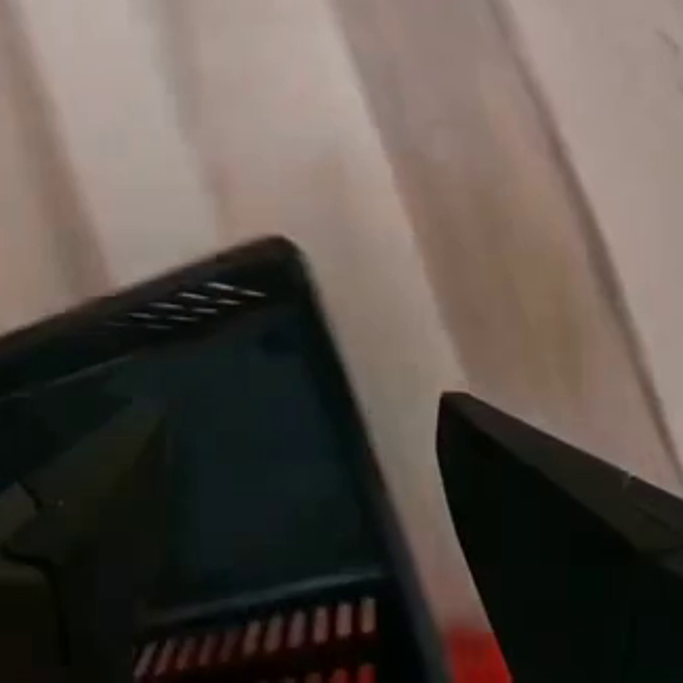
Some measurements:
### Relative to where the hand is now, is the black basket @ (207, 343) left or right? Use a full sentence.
Compared with the jaws, the black basket @ (207, 343) is off to the left.

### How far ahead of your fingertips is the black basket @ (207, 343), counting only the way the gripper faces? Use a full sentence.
Along the tool axis, the black basket @ (207, 343) sits beyond the tool tip by 0.090 m.

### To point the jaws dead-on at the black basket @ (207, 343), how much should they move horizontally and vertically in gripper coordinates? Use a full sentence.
The gripper should go 0.022 m to the left and 0.026 m down.

